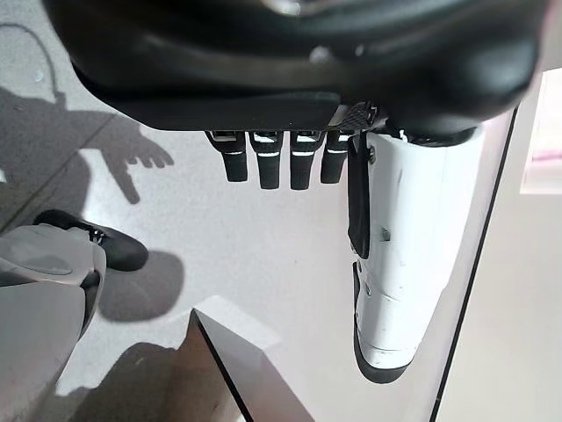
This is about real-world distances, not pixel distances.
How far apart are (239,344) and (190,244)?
0.820ft

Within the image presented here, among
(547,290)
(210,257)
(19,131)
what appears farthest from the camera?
(547,290)

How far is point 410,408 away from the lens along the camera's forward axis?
137.2 cm

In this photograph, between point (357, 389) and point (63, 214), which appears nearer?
point (63, 214)

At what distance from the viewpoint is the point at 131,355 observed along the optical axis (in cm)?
53.5

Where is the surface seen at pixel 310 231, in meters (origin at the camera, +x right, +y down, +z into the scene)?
(0.067, 0.071, 0.839)

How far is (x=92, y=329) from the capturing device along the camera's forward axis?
1.612 ft

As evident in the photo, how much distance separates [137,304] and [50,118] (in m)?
0.35

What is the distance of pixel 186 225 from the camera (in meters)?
0.59

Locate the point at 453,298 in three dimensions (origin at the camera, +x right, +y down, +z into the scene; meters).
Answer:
(0.984, 0.537, 1.678)

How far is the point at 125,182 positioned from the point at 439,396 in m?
1.95

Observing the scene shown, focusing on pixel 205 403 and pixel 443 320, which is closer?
pixel 205 403

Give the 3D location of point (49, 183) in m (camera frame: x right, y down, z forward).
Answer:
(-0.378, -0.039, 0.449)

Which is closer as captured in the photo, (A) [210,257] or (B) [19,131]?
(B) [19,131]

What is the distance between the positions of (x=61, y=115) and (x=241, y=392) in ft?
1.70

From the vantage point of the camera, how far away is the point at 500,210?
73.61 inches

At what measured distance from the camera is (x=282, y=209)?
764mm

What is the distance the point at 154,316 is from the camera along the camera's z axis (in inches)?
22.01

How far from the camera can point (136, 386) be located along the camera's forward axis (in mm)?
543

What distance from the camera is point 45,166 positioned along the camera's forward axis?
44.5 centimetres

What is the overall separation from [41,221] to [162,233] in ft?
0.60

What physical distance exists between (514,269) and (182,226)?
6.273ft

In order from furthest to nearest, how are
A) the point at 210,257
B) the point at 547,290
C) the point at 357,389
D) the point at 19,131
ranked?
the point at 547,290, the point at 357,389, the point at 210,257, the point at 19,131
